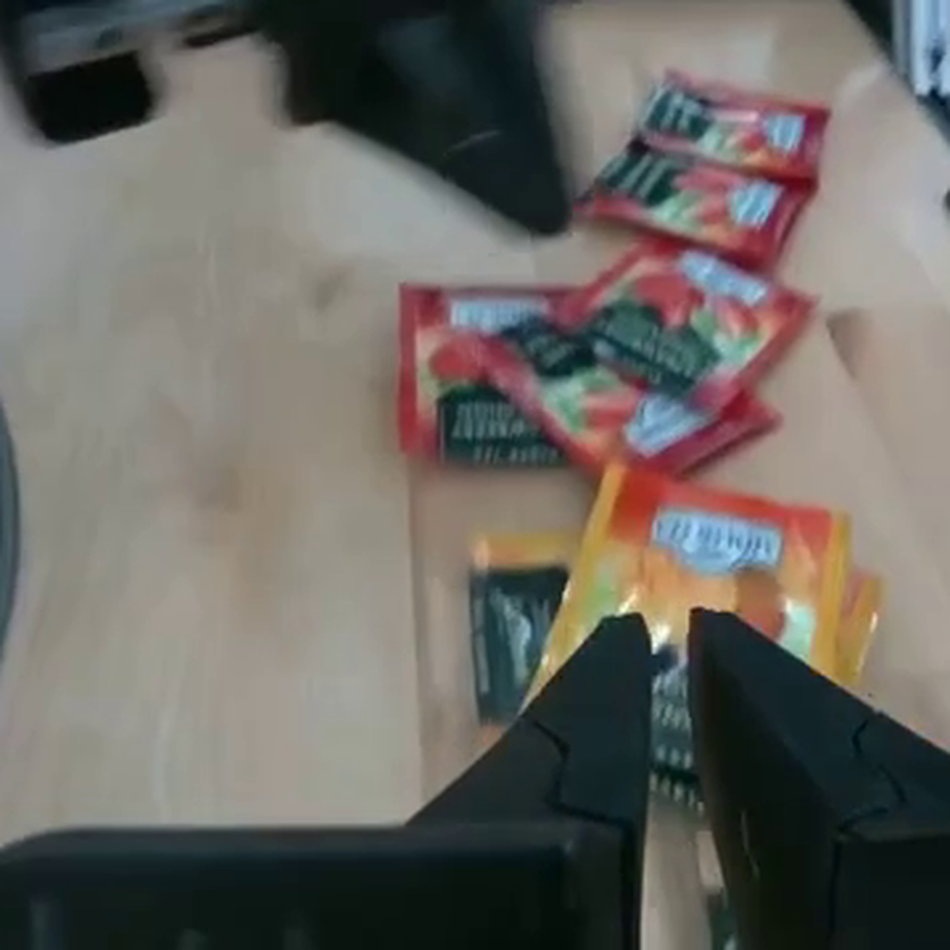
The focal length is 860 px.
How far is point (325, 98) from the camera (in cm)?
20.4
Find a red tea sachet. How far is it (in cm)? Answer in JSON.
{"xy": [687, 320], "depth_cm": 27.4}
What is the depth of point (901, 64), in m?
0.396
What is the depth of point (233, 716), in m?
0.199
